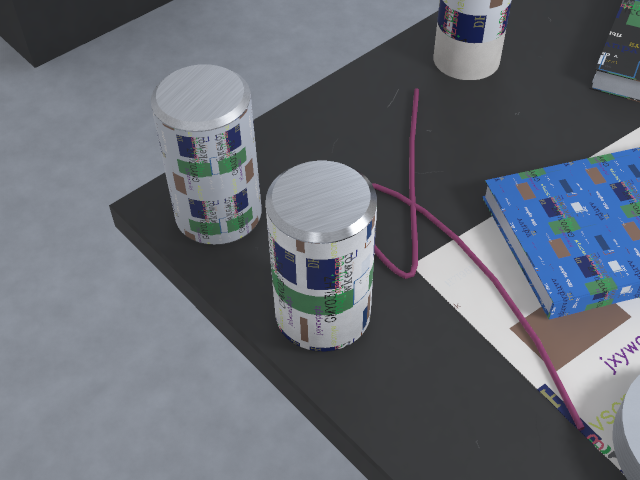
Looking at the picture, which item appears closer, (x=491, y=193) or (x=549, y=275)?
(x=549, y=275)

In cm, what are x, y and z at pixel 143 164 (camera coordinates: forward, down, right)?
(192.5, -17.0, -39.7)

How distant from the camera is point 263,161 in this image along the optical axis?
694 millimetres

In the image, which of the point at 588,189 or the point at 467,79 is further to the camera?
the point at 467,79

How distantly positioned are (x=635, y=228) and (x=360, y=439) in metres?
0.256

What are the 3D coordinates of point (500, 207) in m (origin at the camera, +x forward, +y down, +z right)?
(0.632, -0.024, 0.133)

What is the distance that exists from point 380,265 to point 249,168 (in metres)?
0.119

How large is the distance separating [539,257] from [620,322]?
7.0cm

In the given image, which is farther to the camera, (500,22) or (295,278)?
(500,22)

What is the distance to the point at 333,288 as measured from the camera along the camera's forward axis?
519 millimetres

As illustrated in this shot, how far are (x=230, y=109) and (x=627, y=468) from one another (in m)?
0.330

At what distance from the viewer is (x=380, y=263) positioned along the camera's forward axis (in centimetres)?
62.5

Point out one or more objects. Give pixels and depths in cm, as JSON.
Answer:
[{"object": "can", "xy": [322, 253], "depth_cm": 49.2}]

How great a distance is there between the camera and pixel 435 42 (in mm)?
762

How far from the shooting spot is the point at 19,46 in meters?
2.147

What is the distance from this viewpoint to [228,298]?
0.606 m

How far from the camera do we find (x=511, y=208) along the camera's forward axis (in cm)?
63.1

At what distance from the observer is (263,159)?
2.283ft
